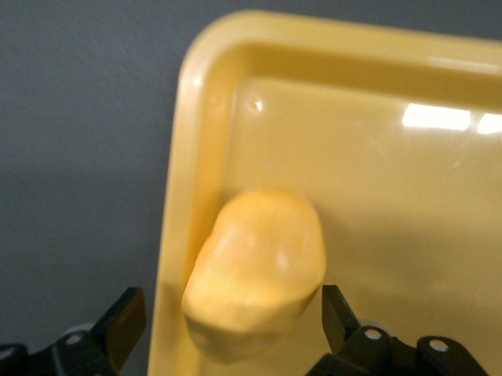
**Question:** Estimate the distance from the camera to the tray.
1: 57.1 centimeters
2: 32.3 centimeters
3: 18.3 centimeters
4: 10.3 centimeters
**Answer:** 3

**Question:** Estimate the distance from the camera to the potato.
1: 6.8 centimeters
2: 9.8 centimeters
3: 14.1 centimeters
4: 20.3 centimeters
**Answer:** 3

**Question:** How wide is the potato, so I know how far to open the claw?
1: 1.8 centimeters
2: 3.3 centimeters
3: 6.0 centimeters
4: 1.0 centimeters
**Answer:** 3

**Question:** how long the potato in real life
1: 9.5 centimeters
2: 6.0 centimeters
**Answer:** 1

